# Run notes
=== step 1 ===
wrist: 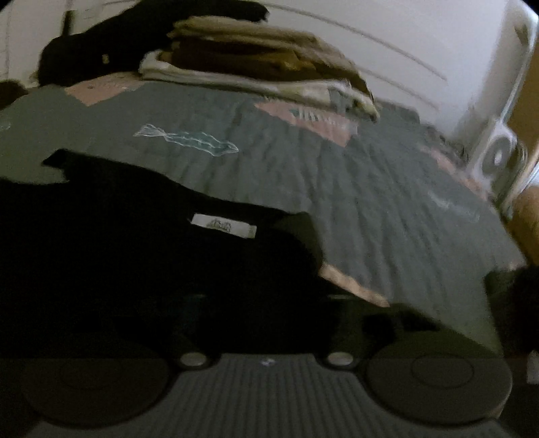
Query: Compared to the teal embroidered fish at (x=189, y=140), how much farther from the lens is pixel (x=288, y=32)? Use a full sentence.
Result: The range offset of pixel (x=288, y=32) beyond the teal embroidered fish at (x=189, y=140) is 0.180 m.
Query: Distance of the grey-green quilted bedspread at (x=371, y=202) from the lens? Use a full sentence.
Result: From the lens, the grey-green quilted bedspread at (x=371, y=202) is about 0.328 m away.
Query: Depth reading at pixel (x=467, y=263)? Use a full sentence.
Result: Judging by eye, pixel (x=467, y=263) is 0.287 m from the camera.
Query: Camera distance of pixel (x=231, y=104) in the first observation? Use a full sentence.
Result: Pixel (x=231, y=104) in the first observation appears at a camera distance of 0.479 m.
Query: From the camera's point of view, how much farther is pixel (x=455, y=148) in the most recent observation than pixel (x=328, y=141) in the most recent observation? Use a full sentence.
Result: Along the optical axis, pixel (x=455, y=148) in the most recent observation is offset behind pixel (x=328, y=141) in the most recent observation by 0.532 m.
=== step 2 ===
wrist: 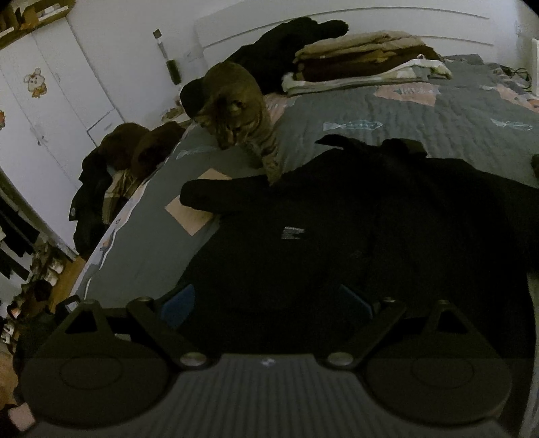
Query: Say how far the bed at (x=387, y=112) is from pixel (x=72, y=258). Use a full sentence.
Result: The 3D distance between the bed at (x=387, y=112) and pixel (x=72, y=258) comes to 2.129 m.
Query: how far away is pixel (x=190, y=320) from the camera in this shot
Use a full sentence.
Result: Pixel (x=190, y=320) sits 0.372 m from the camera.
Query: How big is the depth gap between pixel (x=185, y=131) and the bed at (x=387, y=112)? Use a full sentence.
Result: With the bed at (x=387, y=112) set to zero depth, pixel (x=185, y=131) sits at 0.394 m.
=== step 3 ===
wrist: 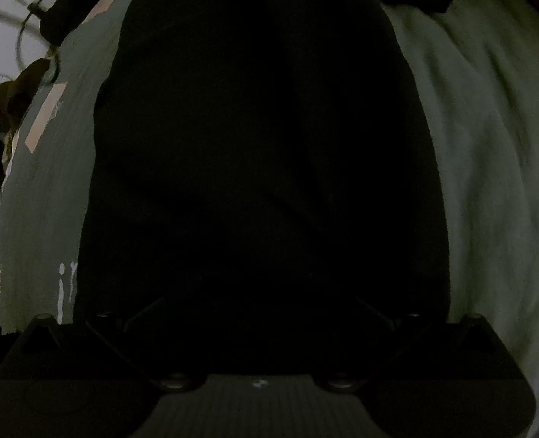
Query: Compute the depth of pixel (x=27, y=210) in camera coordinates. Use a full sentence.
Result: Judging by eye, pixel (x=27, y=210) is 0.313 m from the camera.
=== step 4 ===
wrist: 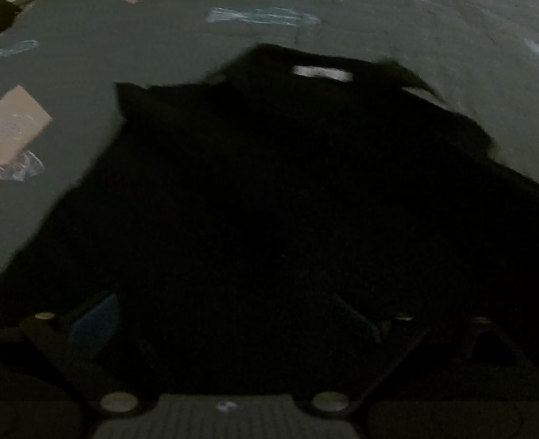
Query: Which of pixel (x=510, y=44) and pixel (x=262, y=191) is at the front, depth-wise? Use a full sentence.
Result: Comparing how far pixel (x=510, y=44) and pixel (x=262, y=191) are from the camera, the nearer is pixel (x=262, y=191).
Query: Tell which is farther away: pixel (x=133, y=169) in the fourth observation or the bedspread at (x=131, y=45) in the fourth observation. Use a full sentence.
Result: From the camera's viewpoint, the farther of pixel (x=133, y=169) in the fourth observation and the bedspread at (x=131, y=45) in the fourth observation is the bedspread at (x=131, y=45) in the fourth observation.
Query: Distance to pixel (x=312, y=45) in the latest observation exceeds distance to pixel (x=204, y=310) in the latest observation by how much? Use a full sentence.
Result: Seen from the camera, pixel (x=312, y=45) in the latest observation lies further off than pixel (x=204, y=310) in the latest observation by about 0.176 m.
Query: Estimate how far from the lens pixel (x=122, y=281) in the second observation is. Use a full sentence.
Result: Pixel (x=122, y=281) in the second observation lies at roughly 0.501 m from the camera.
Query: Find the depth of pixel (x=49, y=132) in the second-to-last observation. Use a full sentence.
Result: The z-distance from the camera to pixel (x=49, y=132) in the second-to-last observation is 0.357 m.
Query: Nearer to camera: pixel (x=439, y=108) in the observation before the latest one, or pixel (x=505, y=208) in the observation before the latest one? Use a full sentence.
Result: Out of pixel (x=439, y=108) in the observation before the latest one and pixel (x=505, y=208) in the observation before the latest one, closest to the camera is pixel (x=505, y=208) in the observation before the latest one.
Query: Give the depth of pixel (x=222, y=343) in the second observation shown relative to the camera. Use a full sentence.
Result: The z-distance from the camera to pixel (x=222, y=343) in the second observation shown is 0.328 m.
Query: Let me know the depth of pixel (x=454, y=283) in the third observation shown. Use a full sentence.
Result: The estimated depth of pixel (x=454, y=283) in the third observation shown from the camera is 0.108 m.
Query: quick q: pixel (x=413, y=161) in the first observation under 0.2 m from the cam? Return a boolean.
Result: False
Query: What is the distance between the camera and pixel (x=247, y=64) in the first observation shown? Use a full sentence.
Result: Pixel (x=247, y=64) in the first observation shown sits 0.536 m from the camera.
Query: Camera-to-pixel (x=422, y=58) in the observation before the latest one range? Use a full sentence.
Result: The distance from the camera to pixel (x=422, y=58) in the observation before the latest one comes out to 0.136 m.
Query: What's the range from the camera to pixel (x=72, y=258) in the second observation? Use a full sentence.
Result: Along the camera's viewing axis, pixel (x=72, y=258) in the second observation is 1.487 m out.
